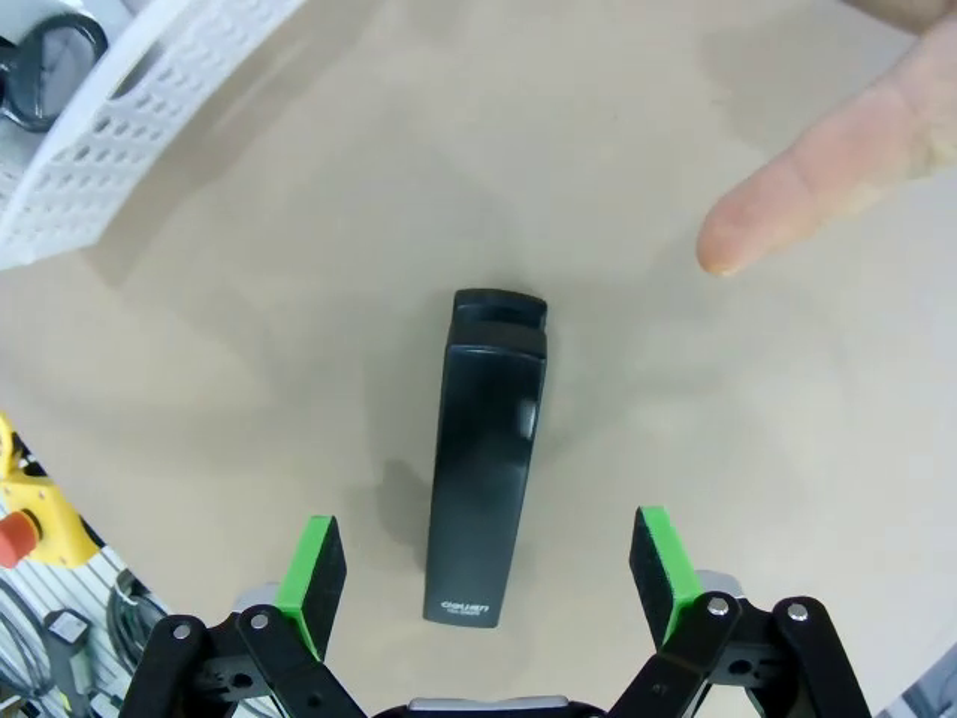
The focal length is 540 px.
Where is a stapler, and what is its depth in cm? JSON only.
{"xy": [488, 449], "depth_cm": 15.1}
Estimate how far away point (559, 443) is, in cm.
20.2
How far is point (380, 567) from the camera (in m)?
0.217
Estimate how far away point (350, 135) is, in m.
0.179
